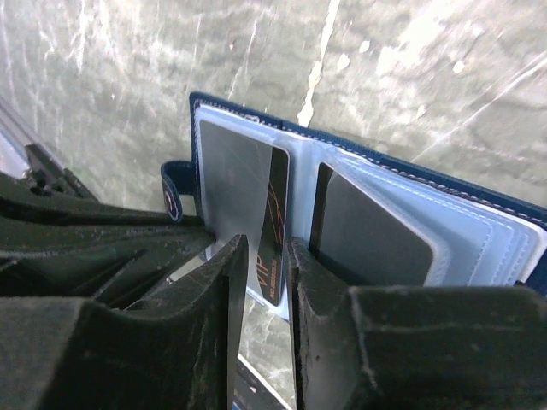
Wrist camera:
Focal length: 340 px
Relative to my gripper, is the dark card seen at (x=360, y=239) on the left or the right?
right
